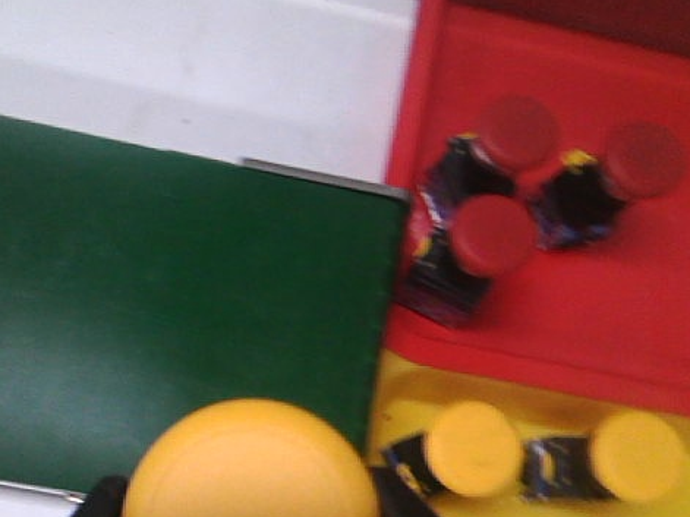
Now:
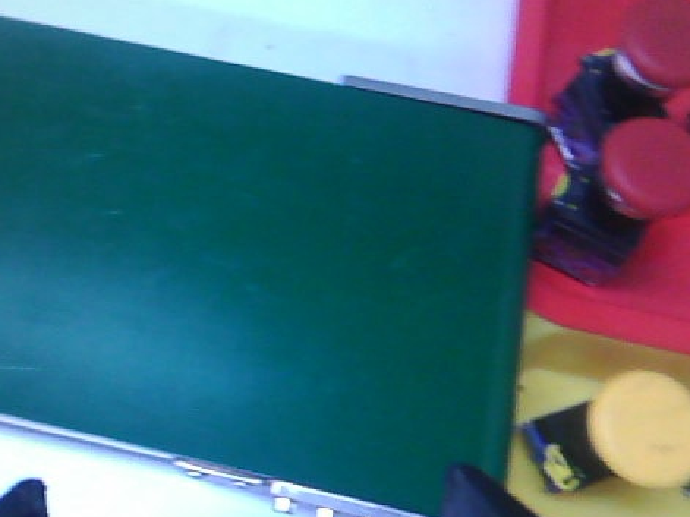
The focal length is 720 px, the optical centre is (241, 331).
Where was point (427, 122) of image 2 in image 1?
[309, 194]
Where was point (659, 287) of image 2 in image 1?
[509, 332]
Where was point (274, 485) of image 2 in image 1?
hidden
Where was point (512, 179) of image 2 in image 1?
[375, 243]
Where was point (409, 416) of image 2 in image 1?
hidden
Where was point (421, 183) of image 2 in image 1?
[302, 245]
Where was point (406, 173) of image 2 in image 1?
[290, 236]
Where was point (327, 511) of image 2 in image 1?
out of view
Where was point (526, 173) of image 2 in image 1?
[388, 239]
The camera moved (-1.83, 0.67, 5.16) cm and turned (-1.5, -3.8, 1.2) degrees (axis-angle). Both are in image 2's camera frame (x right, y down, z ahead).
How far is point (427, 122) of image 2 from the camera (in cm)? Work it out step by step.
In image 1: (309, 194)
Lens distortion: small
With the camera's turn undone = (309, 194) rotated by (1.5, 3.8, -1.2) degrees = (355, 171)
Disparity in x = 355 - 427 = -72 px
Pixels from centre = 355 - 241 = 114 px
Depth = (focal length * move right - pixels from centre * move ahead) / disparity = (720 * (-1.83) - 114 * 5.16) / (-72) = (-1317.6 - 588.24) / (-72) = -1905.84 / (-72) = 26.5 cm
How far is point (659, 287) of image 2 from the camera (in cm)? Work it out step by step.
In image 1: (509, 332)
Lens distortion: small
With the camera's turn undone = (509, 332) rotated by (1.5, 3.8, -1.2) degrees = (565, 307)
Disparity in x = 565 - 659 = -94 px
Pixels from centre = 565 - 241 = 324 px
Depth = (focal length * move right - pixels from centre * move ahead) / disparity = (720 * (-1.83) - 324 * 5.16) / (-94) = (-1317.6 - 1671.84) / (-94) = -2989.44 / (-94) = 31.8 cm
